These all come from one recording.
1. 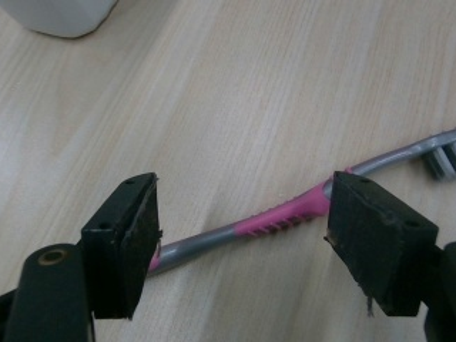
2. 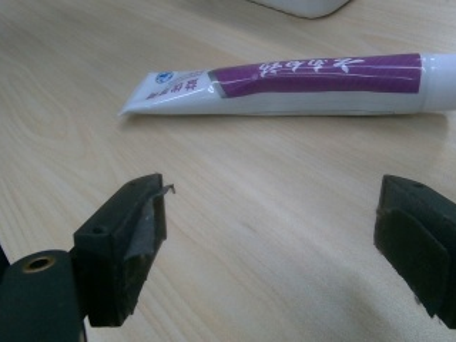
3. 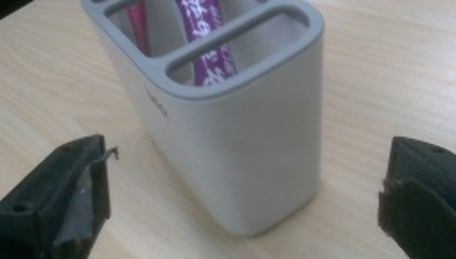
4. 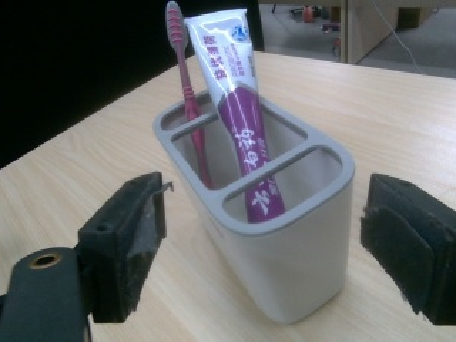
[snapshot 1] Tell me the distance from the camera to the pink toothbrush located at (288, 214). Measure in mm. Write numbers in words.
One hundred twenty millimetres.
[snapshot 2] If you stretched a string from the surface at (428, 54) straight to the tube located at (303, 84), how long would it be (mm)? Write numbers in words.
Sixty-one millimetres.
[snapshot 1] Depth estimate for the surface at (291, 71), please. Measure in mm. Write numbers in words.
One hundred fifty millimetres.
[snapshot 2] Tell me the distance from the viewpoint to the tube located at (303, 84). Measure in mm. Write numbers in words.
One hundred sixty-two millimetres.
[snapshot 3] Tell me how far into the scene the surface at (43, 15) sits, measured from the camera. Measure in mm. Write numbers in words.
Four hundred ninety millimetres.
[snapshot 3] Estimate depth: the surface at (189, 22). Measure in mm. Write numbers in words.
One hundred ninety-eight millimetres.
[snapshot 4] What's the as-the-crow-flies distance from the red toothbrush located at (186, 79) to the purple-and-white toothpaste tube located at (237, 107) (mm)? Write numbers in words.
Fifty-three millimetres.
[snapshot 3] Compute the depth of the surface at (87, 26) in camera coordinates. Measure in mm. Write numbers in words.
Four hundred forty-seven millimetres.
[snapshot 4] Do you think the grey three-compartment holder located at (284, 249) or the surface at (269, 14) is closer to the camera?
The grey three-compartment holder located at (284, 249).
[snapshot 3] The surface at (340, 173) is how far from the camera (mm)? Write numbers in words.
Two hundred forty-eight millimetres.
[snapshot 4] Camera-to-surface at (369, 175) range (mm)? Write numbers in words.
Two hundred ninety-three millimetres.
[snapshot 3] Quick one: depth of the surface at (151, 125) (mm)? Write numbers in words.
Two hundred fifty-nine millimetres.
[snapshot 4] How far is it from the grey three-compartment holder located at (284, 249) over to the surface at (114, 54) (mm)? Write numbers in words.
Five hundred eighty-six millimetres.
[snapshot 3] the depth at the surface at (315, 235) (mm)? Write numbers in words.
Two hundred twenty-three millimetres.
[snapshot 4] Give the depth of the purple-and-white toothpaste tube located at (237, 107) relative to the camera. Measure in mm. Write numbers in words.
Two hundred one millimetres.
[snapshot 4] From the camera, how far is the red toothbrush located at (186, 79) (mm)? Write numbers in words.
Two hundred twenty-eight millimetres.
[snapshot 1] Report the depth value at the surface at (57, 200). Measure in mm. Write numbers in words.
One hundred forty-eight millimetres.
